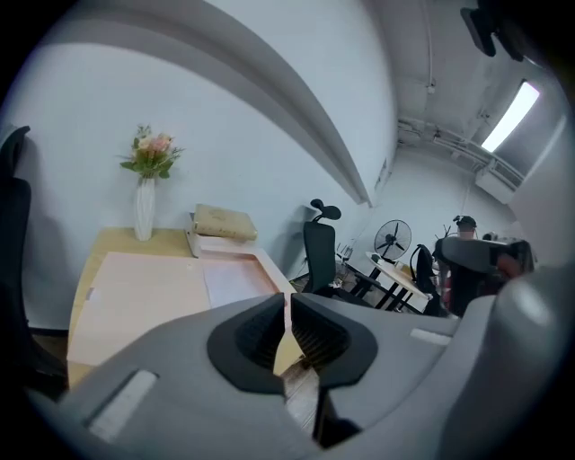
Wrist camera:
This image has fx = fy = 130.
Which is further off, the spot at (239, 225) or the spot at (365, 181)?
The spot at (365, 181).
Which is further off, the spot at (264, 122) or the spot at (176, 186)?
The spot at (264, 122).
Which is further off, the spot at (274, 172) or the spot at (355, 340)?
The spot at (274, 172).
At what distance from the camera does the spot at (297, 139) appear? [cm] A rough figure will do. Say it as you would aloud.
Seventy-three centimetres.
